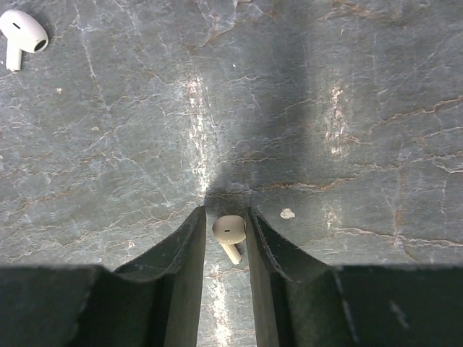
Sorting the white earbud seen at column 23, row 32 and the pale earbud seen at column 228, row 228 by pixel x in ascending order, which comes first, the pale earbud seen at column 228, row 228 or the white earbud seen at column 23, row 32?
the white earbud
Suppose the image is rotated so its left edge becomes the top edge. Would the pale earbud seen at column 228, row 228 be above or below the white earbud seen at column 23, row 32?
below
